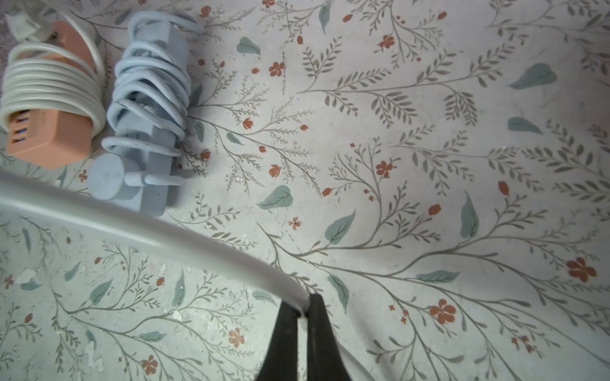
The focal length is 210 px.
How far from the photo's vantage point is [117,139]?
174 mm

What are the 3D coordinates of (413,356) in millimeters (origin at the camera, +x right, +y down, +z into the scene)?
(81, 115, 154)

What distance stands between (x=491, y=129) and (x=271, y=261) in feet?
0.68

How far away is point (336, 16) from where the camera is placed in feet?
0.71

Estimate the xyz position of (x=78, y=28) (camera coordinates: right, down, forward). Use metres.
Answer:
(-0.237, -0.156, 0.224)

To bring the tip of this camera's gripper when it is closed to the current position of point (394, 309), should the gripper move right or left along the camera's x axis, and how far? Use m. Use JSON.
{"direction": "right", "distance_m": 0.069}

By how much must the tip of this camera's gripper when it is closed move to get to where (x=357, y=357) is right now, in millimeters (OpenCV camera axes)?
(41, 70, 66)

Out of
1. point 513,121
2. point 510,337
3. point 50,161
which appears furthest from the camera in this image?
point 50,161

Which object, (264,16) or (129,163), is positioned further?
(264,16)

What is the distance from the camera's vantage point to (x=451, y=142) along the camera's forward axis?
0.17 meters

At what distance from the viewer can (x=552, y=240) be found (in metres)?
0.15

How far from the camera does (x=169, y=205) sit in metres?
0.22

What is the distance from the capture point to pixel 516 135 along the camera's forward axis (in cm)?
16.5

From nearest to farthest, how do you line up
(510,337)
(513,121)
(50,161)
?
(510,337), (513,121), (50,161)

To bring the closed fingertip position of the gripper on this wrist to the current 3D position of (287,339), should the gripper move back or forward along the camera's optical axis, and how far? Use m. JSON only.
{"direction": "back", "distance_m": 0.027}

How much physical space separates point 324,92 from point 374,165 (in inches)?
3.23

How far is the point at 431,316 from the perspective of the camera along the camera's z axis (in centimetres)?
15.6

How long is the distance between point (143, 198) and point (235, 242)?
84 millimetres

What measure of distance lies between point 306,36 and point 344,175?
143 mm

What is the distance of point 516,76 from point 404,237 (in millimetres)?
152

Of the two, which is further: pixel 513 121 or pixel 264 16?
pixel 264 16

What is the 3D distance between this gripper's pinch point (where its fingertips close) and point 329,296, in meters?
0.09

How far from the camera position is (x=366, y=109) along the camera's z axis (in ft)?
0.64

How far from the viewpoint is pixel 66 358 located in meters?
0.21

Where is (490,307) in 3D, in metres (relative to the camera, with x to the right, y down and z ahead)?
(0.133, 0.080, 0.150)

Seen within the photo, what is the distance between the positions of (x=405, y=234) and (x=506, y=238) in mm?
68

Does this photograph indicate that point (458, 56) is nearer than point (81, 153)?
Yes
